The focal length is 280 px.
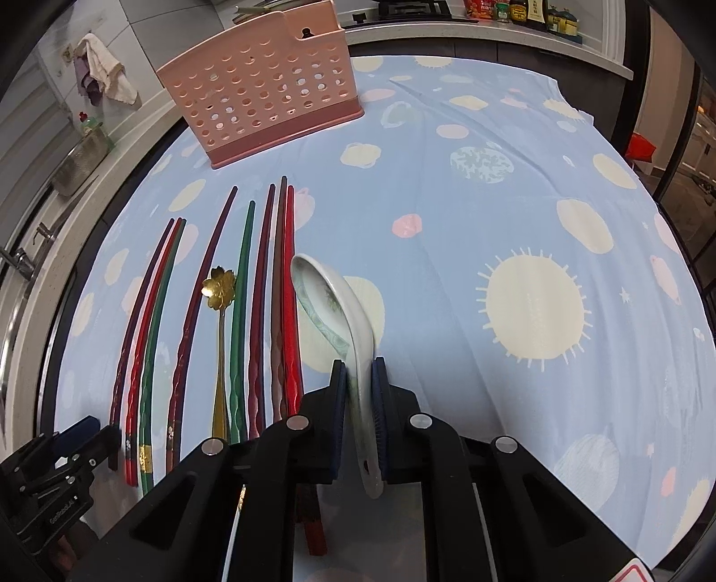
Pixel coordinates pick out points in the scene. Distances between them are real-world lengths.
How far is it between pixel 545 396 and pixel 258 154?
31.7cm

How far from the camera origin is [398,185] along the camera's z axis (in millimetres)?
182

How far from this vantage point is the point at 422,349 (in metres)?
0.127

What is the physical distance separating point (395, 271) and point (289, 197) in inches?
4.23

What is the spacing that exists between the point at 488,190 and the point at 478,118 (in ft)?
0.407

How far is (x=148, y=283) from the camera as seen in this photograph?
193mm

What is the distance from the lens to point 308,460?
0.063 metres

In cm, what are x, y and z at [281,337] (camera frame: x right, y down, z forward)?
(-4.1, 1.9, 14.3)

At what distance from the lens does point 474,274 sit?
0.457ft

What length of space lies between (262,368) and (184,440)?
0.070 m

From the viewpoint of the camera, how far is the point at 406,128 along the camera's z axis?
0.221 metres

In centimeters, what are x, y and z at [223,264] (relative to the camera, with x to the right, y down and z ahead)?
(-9.7, -2.6, 18.0)

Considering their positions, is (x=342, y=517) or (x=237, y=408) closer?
(x=342, y=517)

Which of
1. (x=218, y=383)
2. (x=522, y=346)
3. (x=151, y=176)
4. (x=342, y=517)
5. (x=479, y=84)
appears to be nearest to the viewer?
(x=342, y=517)

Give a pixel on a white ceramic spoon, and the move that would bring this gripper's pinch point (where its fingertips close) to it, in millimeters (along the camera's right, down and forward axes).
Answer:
[326, 295], offset (-18, -39, 14)

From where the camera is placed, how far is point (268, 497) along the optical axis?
0.046 metres

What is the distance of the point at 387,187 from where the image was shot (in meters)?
0.183

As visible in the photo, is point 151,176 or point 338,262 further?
point 151,176
